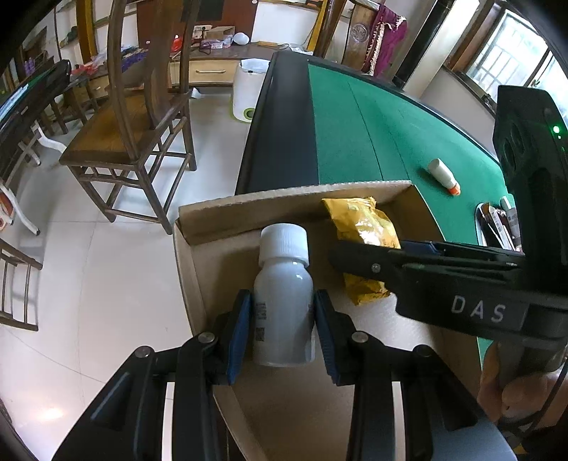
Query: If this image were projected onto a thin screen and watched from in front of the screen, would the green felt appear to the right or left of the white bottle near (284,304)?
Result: Right.
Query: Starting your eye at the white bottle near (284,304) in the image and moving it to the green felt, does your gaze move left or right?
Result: Right.
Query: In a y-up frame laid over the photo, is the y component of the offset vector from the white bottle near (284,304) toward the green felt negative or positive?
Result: Positive.
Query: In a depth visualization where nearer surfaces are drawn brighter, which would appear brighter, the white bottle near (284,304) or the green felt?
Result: The white bottle.
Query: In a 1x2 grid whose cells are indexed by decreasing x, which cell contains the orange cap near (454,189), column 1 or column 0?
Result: Column 0.
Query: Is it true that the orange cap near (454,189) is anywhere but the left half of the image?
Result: Yes.
